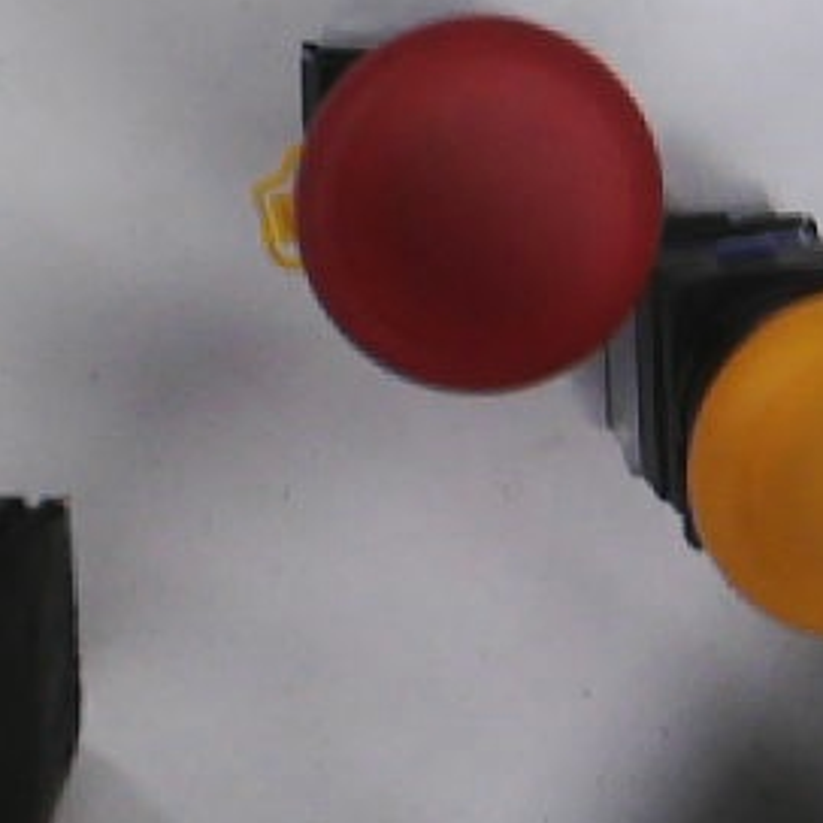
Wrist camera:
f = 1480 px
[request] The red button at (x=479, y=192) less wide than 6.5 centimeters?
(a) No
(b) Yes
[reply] (b) Yes
